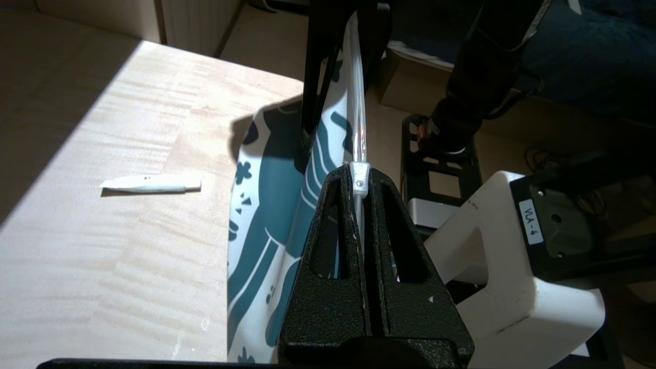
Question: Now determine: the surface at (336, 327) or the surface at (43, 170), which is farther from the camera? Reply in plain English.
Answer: I think the surface at (43, 170).

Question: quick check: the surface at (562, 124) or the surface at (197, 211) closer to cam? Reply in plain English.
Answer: The closer one is the surface at (197, 211).

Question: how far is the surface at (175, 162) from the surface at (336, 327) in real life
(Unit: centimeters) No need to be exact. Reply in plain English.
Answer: Best guess: 27 cm.

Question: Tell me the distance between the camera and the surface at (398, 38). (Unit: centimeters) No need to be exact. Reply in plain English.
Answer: It's roughly 128 cm from the lens.

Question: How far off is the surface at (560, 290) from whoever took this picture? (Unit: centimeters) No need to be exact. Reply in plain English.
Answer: Around 24 cm.

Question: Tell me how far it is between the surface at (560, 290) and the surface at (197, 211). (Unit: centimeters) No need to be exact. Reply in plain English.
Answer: Just about 28 cm.

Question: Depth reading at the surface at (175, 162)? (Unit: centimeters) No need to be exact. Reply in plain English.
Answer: 29 cm.

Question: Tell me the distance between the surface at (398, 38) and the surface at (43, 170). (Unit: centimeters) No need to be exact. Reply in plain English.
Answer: That's roughly 127 cm.

